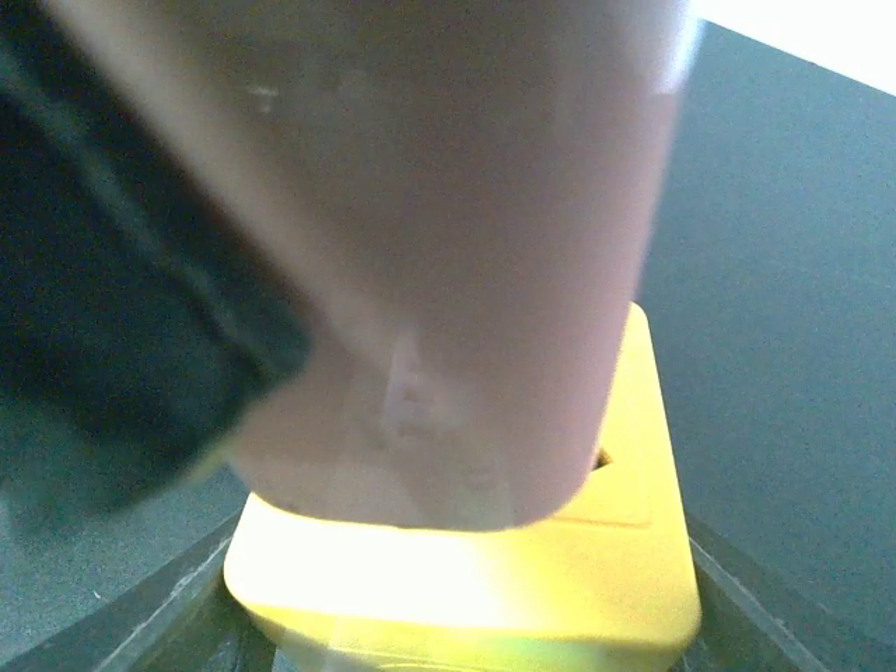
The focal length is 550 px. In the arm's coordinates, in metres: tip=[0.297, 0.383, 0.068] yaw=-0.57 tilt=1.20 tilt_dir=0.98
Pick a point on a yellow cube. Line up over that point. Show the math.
Yellow cube: at (585, 588)
Going straight down, the gripper lands at: (442, 632)
Offset right in the image ~ 0.012 m
Offset up in the image ~ -0.019 m, after correcting for the viewing angle (in raw pixels, the point is above the landing spot)
Image right, in the arm's axes = (cos(yaw), sin(yaw)) = (cos(-0.57), sin(-0.57)) = (0.842, -0.540)
Image up, in the arm's axes = (-sin(yaw), cos(yaw)) = (0.540, 0.842)
Move = offset right * image right + offset up * image up = 0.012 * (0.842, -0.540) + (-0.019) * (0.540, 0.842) = (0.000, -0.022) m
New position = tip + move = (0.297, 0.383) + (0.000, -0.022) = (0.297, 0.361) m
Distance to move = sqrt(0.000**2 + (-0.022)**2) = 0.022 m
Lined up to begin with (within 0.02 m)? 0.022 >= 0.02, so no
